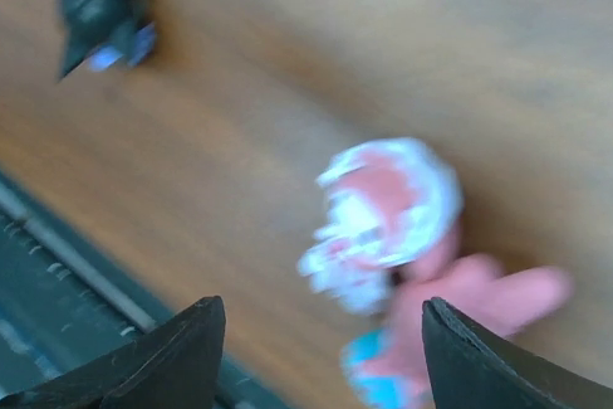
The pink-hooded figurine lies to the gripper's right.
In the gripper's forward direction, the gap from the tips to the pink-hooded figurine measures 0.038 m.
